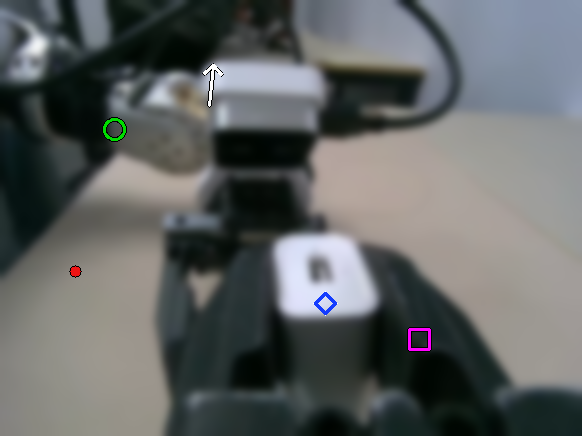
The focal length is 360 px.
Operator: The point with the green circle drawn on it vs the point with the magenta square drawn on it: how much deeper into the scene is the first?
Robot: 173 millimeters
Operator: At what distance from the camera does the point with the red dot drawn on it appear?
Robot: 217 millimeters
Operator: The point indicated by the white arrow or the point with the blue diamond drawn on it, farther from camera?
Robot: the point indicated by the white arrow
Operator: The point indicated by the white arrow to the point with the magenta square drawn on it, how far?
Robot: 114 millimeters
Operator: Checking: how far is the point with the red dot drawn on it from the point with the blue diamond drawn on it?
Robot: 201 millimeters
